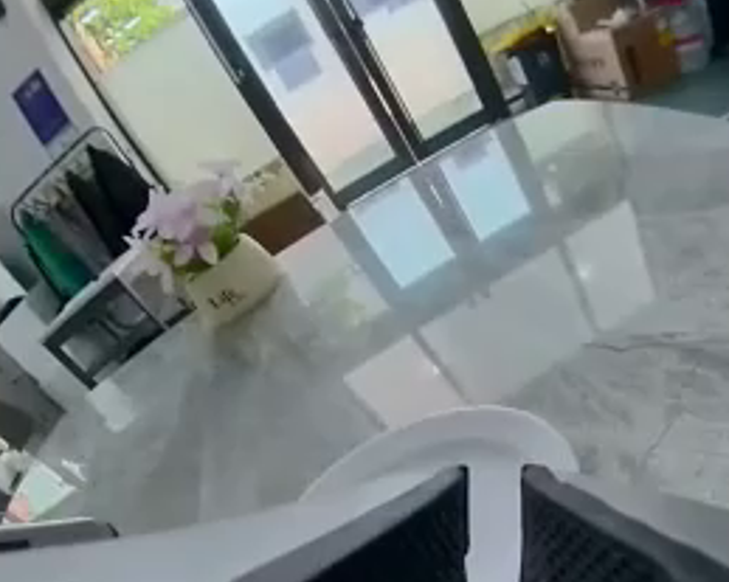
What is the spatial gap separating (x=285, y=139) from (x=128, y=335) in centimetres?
167.7

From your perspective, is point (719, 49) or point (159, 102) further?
point (159, 102)

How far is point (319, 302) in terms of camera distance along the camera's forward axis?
0.479 metres

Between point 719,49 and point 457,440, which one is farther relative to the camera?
point 719,49

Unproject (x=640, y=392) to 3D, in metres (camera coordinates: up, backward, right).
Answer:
(-0.052, -0.174, 0.130)

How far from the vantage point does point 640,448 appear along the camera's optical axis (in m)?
0.156

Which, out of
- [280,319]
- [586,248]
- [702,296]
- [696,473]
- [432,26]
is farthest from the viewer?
[432,26]

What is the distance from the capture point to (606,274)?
0.806 feet

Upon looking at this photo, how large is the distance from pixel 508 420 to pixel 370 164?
10.594ft

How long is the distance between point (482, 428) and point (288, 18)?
328.0 cm

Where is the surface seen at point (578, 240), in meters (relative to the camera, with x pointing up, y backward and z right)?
(0.038, -0.290, 0.159)

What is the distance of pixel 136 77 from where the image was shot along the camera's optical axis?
9.423 ft

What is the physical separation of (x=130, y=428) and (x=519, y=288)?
51.6 centimetres

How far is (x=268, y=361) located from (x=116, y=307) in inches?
92.27

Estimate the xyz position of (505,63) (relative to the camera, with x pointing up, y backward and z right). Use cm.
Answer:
(172.1, -279.6, 97.1)

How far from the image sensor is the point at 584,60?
230.8 cm

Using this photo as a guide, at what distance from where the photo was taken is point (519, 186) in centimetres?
41.4

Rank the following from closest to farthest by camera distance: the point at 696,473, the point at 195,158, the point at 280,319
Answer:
1. the point at 696,473
2. the point at 280,319
3. the point at 195,158

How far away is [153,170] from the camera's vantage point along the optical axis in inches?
123.81

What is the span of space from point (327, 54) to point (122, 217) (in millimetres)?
1734

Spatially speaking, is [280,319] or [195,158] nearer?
[280,319]

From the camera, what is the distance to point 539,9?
2.653m

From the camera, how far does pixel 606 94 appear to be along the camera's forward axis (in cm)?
225.3
